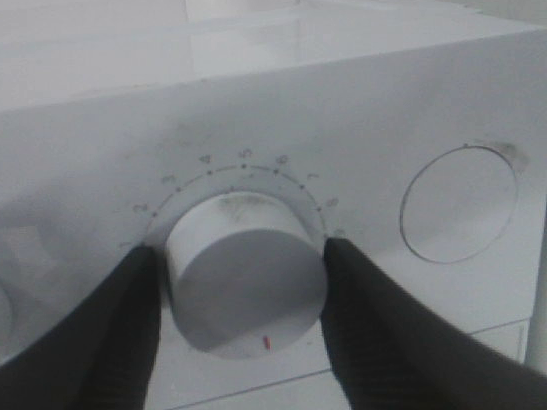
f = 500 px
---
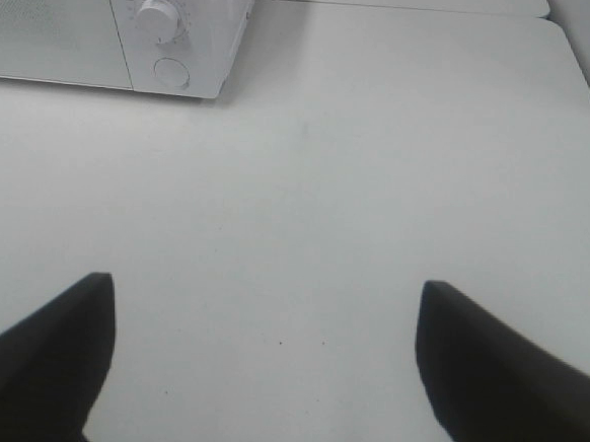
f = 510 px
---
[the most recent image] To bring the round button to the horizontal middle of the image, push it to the right.
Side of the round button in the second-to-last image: right.
